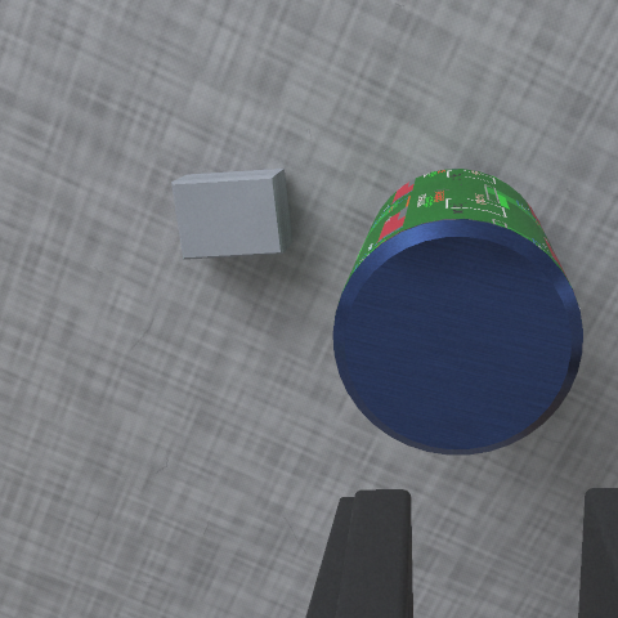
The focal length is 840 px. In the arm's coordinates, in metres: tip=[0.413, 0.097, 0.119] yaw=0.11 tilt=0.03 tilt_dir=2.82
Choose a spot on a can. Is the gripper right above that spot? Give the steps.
Can: pixel (457, 317)
Going straight down, the gripper lands at: (476, 327)
Offset right in the image: about -0.005 m
Offset up in the image: about 0.003 m
Image right, in the arm's axes = (cos(yaw), sin(yaw)) = (cos(0.11), sin(0.11)) = (0.994, 0.110)
Image up, in the arm's axes = (-sin(yaw), cos(yaw)) = (-0.110, 0.994)
Move = offset right * image right + offset up * image up = -0.005 * (0.994, 0.110) + 0.003 * (-0.110, 0.994) = (-0.005, 0.002) m
New position = tip + move = (0.413, 0.097) + (-0.005, 0.002) = (0.408, 0.099) m
Length of the move = sqrt((-0.005)^2 + 0.002^2) = 0.005 m
Lined up (within 0.02 m)? 0.005 < 0.02, so yes
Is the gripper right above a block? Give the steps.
Block: pixel (232, 214)
Going straight down, the gripper lands at: (476, 327)
Offset right in the image: about -0.092 m
Offset up in the image: about 0.016 m
Image right, in the arm's axes = (cos(yaw), sin(yaw)) = (cos(0.11), sin(0.11)) = (0.994, 0.110)
Image up, in the arm's axes = (-sin(yaw), cos(yaw)) = (-0.110, 0.994)
Move = offset right * image right + offset up * image up = -0.092 * (0.994, 0.110) + 0.016 * (-0.110, 0.994) = (-0.093, 0.006) m
New position = tip + move = (0.413, 0.097) + (-0.093, 0.006) = (0.320, 0.103) m
Length of the move = sqrt((-0.093)^2 + 0.006^2) = 0.093 m
Lined up (within 0.02 m)? 0.093 >= 0.02, so no
